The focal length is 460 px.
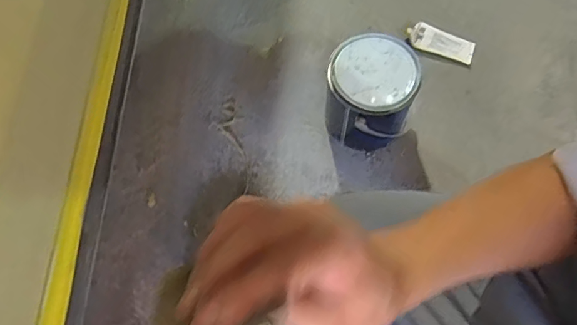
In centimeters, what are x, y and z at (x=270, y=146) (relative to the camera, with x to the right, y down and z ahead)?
(-3.4, -3.0, 85.1)

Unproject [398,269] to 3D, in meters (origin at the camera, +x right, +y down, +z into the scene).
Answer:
(0.070, 0.067, 0.297)

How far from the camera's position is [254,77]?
0.904m

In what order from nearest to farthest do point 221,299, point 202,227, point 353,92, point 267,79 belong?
1. point 221,299
2. point 353,92
3. point 202,227
4. point 267,79

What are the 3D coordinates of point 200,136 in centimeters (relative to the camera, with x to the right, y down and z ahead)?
(-16.5, -5.0, 86.8)

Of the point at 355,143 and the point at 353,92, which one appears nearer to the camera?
the point at 353,92

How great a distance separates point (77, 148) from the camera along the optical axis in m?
0.320

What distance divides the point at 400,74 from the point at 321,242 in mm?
537

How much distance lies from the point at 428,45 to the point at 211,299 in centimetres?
81.0

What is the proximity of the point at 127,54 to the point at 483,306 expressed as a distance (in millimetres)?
470

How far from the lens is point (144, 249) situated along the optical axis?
2.576 feet

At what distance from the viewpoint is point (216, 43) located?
3.077 feet

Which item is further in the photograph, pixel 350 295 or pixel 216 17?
pixel 216 17

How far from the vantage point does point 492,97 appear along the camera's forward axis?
86.6 centimetres

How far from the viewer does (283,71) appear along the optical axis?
90.6cm

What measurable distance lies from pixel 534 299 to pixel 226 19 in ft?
2.492

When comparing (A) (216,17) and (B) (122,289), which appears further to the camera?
(A) (216,17)

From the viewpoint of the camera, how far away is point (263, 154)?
846 mm

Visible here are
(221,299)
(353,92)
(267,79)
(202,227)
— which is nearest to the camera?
(221,299)

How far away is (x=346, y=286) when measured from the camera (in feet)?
0.837

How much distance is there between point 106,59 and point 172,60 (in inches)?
23.56

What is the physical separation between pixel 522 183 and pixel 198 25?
29.53 inches

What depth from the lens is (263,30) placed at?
936 mm
